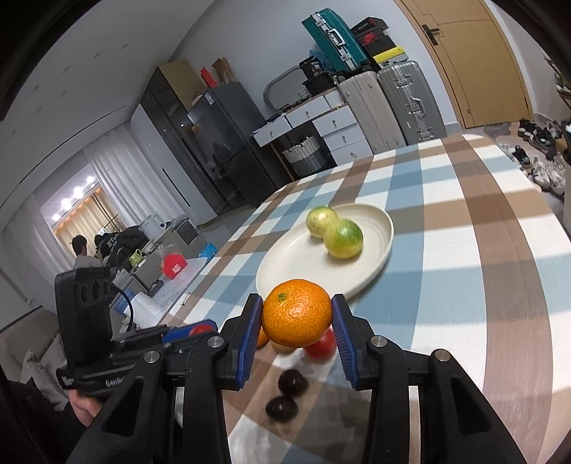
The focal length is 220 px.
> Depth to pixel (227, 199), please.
Approximately 283.8cm.
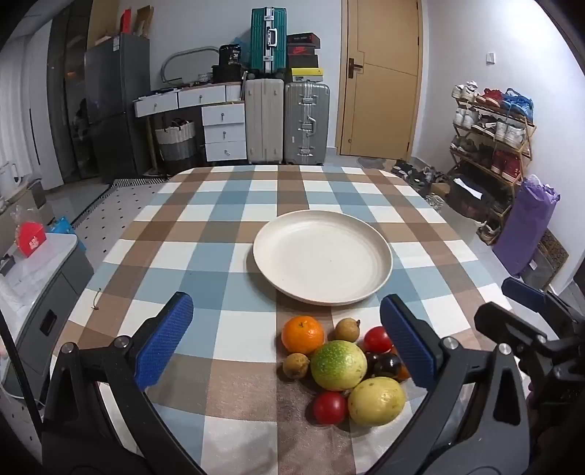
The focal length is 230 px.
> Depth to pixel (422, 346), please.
Approximately 6.1cm.
